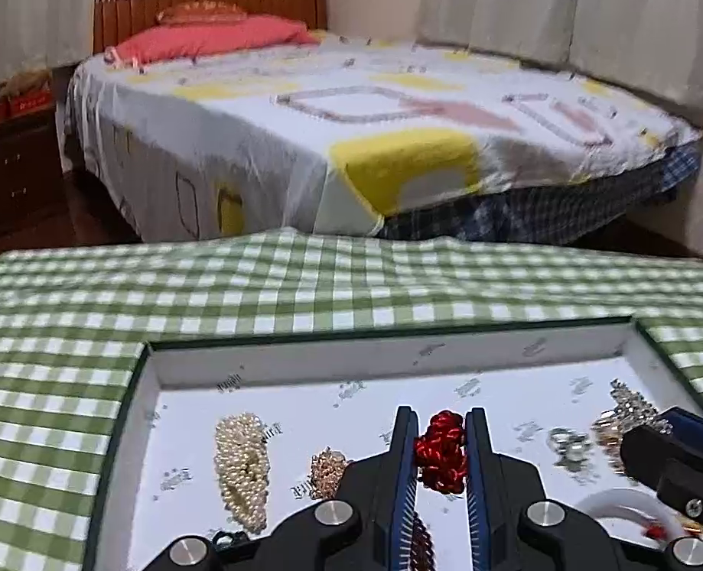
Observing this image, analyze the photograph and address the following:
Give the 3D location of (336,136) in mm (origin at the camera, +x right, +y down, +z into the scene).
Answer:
(-22, -170, 525)

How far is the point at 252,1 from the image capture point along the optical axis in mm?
2236

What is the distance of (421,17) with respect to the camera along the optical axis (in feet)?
6.366

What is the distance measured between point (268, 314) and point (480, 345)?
15.4 cm

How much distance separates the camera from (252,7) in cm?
224.7

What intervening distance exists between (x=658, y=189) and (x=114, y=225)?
6.206ft

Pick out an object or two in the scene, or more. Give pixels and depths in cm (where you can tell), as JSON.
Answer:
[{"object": "white bangle", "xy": [619, 502]}, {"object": "shallow green tray", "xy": [115, 449], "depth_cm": 20.7}]

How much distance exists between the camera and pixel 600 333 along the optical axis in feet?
0.964

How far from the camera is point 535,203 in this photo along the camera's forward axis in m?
0.724

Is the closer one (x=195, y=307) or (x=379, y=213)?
(x=195, y=307)

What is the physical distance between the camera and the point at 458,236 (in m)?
0.607

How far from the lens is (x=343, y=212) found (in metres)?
0.491

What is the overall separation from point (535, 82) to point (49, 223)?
1929 mm

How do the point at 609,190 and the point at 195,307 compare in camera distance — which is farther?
the point at 609,190

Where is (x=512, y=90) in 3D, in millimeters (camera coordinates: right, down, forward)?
(370, -479, 1026)

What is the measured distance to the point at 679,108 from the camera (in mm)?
1250

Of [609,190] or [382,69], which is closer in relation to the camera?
[609,190]

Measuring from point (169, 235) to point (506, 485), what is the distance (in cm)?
96.4
